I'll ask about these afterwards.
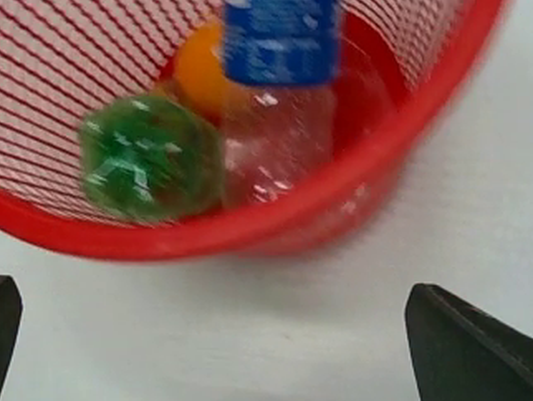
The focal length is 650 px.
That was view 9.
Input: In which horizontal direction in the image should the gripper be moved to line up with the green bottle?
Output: Left.
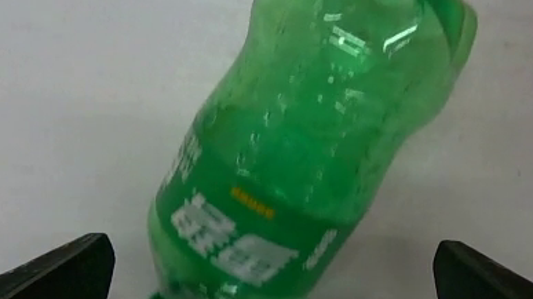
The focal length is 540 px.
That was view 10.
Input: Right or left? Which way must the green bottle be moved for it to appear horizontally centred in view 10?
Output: Left.
